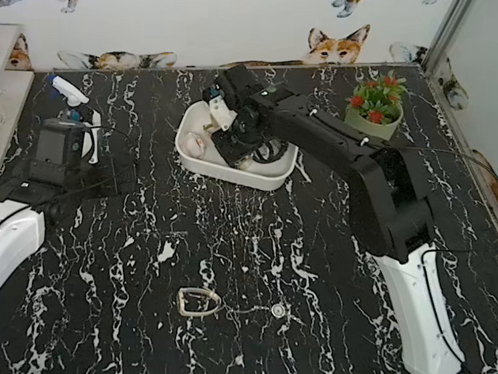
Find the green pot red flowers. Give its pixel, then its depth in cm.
(374, 108), 100.9 cm
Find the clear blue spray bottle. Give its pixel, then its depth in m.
(60, 86), 0.969 m
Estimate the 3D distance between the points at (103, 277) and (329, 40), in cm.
77.2
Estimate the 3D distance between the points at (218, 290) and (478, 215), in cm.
54.7
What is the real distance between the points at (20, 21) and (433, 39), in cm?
99.5
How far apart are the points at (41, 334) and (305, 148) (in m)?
0.542
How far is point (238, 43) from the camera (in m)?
1.234
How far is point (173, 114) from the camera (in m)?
1.155
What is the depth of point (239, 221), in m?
0.981
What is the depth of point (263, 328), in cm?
85.0
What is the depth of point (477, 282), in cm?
90.2
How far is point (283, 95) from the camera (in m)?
0.774
